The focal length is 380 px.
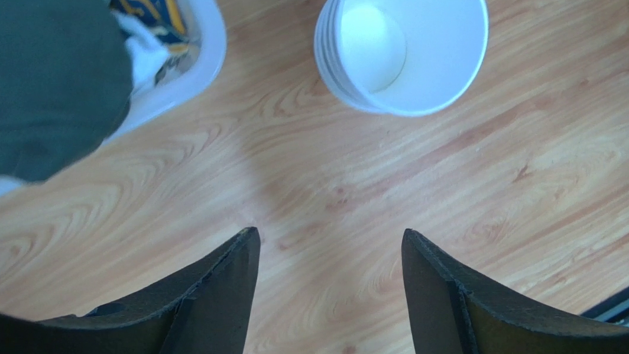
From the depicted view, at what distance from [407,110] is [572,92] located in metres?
0.269

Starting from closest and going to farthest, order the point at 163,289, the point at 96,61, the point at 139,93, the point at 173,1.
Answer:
the point at 163,289 → the point at 96,61 → the point at 139,93 → the point at 173,1

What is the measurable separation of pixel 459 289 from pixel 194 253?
316 mm

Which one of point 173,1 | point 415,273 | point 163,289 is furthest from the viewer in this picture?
point 173,1

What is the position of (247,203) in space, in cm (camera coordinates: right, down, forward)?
(-6.1, 2.5, 36.0)

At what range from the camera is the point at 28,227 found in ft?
1.107

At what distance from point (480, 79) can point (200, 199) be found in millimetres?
289

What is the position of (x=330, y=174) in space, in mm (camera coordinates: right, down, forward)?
(15, -2, 365)

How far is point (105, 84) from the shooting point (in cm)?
20.9

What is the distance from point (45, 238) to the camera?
34.1 centimetres

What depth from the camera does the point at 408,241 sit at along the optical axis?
0.130 meters

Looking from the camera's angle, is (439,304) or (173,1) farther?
(173,1)

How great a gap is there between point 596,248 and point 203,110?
45.6 cm

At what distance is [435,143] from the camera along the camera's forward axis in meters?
0.374

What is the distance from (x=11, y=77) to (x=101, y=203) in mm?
172

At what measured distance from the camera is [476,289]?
0.086m

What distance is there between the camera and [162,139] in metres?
0.339

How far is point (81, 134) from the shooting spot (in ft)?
0.650

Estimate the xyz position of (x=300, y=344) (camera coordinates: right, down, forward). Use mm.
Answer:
(-15, 176, 396)

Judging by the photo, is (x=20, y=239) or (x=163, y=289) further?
(x=20, y=239)

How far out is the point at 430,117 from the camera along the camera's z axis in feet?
1.206

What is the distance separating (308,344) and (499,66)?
341 millimetres
